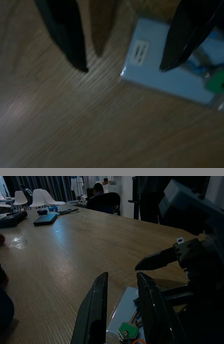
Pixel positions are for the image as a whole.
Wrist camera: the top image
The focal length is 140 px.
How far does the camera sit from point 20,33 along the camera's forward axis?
0.435 feet

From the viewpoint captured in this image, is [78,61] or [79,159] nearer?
[78,61]

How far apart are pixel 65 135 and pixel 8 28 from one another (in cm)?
13.7

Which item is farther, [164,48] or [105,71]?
[105,71]

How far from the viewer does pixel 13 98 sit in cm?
17.7

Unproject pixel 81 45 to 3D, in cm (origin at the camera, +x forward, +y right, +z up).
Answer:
(9.1, -2.0, 2.7)

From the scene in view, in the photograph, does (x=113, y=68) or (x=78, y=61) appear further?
(x=113, y=68)

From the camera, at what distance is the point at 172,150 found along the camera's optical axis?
0.528ft

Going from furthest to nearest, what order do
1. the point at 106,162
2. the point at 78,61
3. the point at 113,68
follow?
the point at 106,162 → the point at 113,68 → the point at 78,61

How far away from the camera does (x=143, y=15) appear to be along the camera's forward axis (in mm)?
105

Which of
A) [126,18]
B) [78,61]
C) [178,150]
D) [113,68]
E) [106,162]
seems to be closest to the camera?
[78,61]

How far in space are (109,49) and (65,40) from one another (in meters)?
0.058

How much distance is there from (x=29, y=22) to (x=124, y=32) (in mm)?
86

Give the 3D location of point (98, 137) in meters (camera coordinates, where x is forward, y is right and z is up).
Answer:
(0.176, -0.017, -0.063)

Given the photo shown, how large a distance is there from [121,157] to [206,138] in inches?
4.02

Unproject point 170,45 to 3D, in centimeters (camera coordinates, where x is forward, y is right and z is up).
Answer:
(9.0, 3.8, 2.7)

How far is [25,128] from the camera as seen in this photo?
0.200 meters

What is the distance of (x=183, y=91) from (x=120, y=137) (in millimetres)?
90

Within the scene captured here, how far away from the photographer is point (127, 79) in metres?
0.131

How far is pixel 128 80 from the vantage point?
13.2cm

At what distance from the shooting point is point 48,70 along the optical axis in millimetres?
145

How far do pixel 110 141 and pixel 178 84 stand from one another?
106 millimetres

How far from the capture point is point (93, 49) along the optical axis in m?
0.125
